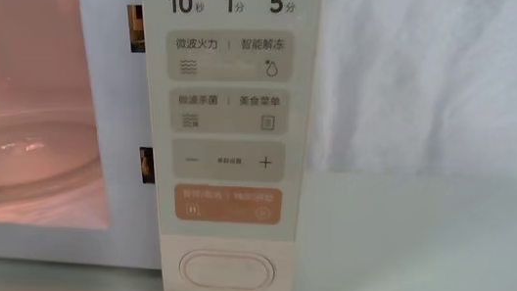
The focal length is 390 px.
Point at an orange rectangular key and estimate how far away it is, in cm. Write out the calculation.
Position in the image: (226, 205)
Endpoints: (175, 202), (281, 206)
Span in the image = √((281 − 175)² + (206 − 202)²) = 106 px
Physical span ≈ 5.9 cm
Distance = focal length × physical span / span in the image = 390 × 5.9 / 106 = 21.7 cm
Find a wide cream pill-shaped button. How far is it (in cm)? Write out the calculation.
Position in the image: (226, 269)
Endpoints: (179, 268), (273, 272)
Span in the image = √((273 − 179)² + (272 − 268)²) = 94 px
Physical span ≈ 5.7 cm
Distance = focal length × physical span / span in the image = 390 × 5.7 / 94 = 23.6 cm
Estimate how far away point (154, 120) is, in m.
0.196
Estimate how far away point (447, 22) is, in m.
0.444
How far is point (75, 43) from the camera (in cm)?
48.3
